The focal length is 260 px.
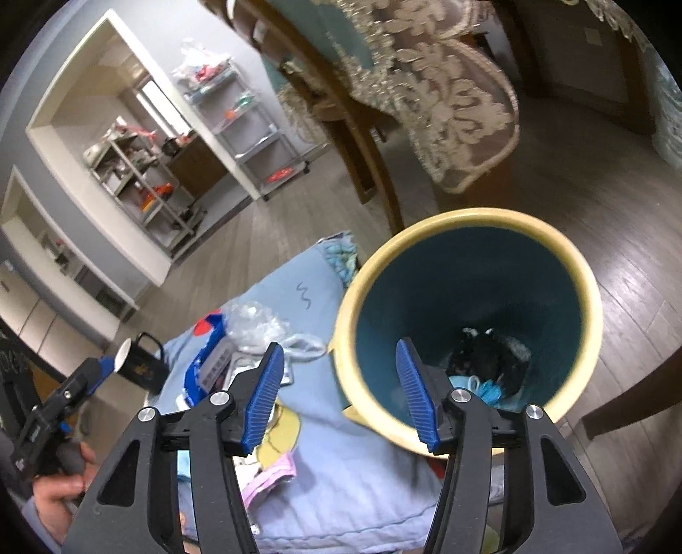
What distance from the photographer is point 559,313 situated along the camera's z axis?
0.704 ft

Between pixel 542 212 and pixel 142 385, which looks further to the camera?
pixel 542 212

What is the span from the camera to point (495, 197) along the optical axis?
0.289 m

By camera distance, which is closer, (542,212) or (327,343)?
(327,343)

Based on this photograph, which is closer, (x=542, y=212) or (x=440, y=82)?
(x=440, y=82)

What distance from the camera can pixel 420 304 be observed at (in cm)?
35.3

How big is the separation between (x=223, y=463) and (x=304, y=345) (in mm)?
254

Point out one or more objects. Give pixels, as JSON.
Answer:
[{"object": "crumpled clear plastic bag", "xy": [252, 322]}, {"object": "trash bin", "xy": [590, 294]}]

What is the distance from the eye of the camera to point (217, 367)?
29.9 centimetres

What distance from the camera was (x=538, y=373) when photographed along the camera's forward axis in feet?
0.901

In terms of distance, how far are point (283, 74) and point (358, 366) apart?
0.826m

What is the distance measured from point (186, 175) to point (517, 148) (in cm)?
365.5

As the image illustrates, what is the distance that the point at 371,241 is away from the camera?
78.5cm

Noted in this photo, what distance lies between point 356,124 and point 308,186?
91.5cm

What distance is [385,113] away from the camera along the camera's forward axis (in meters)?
0.455

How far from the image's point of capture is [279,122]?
1363mm

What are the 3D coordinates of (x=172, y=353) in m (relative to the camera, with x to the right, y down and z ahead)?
(-0.369, 0.157, 0.471)

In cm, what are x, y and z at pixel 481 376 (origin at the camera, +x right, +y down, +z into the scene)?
(22.0, 14.9, 35.2)
